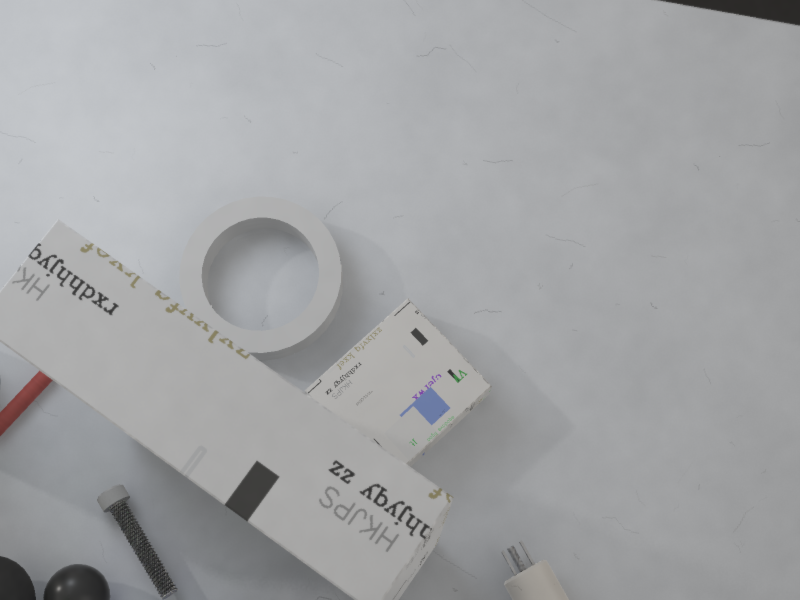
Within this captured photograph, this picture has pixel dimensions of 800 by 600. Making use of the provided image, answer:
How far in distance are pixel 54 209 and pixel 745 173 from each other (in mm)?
468

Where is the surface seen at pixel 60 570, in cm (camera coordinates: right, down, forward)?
(-20.6, 16.4, 77.9)

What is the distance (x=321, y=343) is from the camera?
2.762 ft

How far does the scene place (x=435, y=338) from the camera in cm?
81.0

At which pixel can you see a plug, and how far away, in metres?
[532, 579], 0.772 metres

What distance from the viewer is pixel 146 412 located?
52.5cm

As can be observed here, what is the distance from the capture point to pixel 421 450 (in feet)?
2.604

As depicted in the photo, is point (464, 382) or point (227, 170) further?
point (227, 170)

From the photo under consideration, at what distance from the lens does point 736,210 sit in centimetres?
86.2

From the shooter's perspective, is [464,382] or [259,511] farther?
[464,382]

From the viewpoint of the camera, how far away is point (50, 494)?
0.819m

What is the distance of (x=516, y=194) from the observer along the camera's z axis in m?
0.866

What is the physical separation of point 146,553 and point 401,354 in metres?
0.201

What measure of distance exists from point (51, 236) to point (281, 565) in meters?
0.335

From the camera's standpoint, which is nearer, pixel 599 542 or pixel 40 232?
pixel 599 542

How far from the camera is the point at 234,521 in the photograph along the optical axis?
2.670 ft

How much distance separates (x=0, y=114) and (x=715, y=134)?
1.610ft

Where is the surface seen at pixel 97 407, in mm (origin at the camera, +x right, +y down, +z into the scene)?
(-124, 44, 525)
